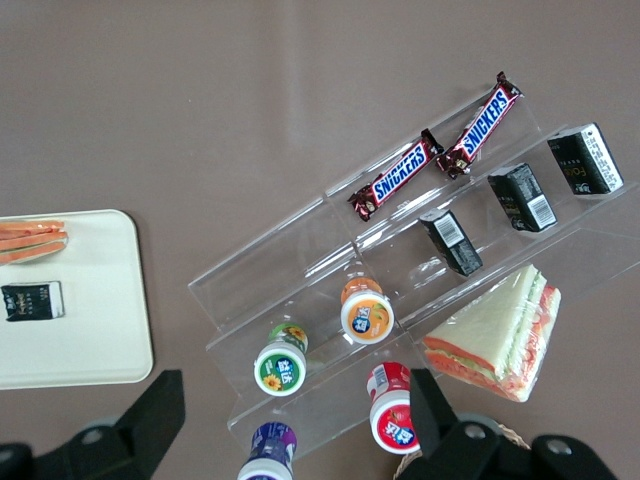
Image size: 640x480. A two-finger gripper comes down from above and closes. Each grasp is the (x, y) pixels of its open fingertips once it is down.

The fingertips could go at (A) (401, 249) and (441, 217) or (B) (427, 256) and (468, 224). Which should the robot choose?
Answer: B

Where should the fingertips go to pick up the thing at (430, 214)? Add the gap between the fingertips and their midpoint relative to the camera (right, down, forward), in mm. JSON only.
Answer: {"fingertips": [[428, 252], [466, 228]], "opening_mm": 52, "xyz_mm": [142, 0, 444]}

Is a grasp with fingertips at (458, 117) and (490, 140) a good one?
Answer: Yes

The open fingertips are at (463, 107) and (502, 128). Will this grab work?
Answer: Yes

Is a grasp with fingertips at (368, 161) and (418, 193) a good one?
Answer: No

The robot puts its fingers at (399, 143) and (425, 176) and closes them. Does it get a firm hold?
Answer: Yes

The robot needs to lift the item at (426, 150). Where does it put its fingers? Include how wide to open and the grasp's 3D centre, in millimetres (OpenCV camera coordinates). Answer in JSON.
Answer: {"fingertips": [[380, 162], [406, 191]], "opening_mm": 54, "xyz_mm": [94, -87, 529]}

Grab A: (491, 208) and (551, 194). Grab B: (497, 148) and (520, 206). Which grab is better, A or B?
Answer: A

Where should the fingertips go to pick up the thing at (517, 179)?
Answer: [[513, 159], [531, 236]]

